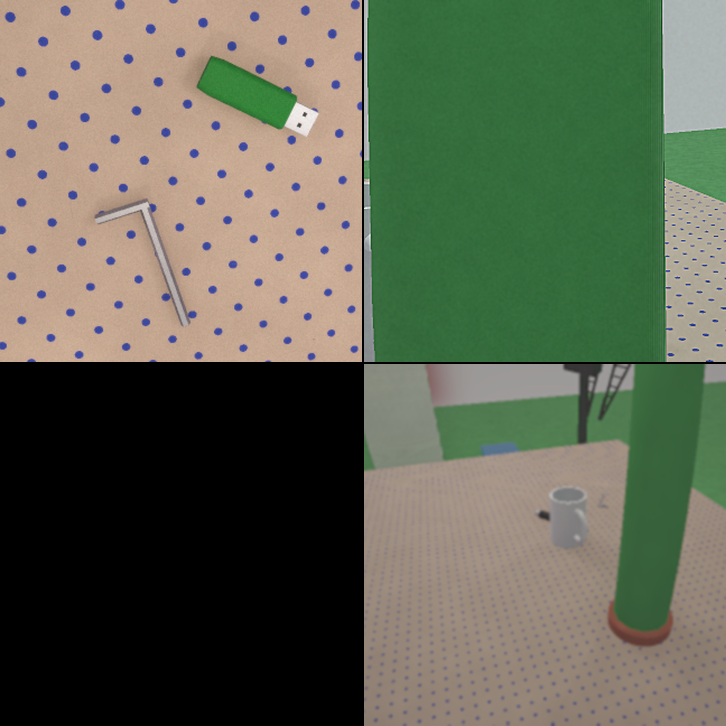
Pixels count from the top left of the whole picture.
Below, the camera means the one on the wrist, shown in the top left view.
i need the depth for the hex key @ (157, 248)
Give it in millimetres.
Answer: Along the camera's viewing axis, the hex key @ (157, 248) is 302mm out.
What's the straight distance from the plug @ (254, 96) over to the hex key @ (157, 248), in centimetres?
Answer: The actual distance between the plug @ (254, 96) and the hex key @ (157, 248) is close to 8.1cm.
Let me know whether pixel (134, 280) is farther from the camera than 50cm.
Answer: No
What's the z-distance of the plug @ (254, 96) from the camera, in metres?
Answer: From where the picture was taken, the plug @ (254, 96) is about 0.283m away.
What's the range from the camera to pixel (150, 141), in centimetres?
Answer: In camera coordinates, pixel (150, 141) has a depth of 29.4cm.
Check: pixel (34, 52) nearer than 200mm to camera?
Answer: No
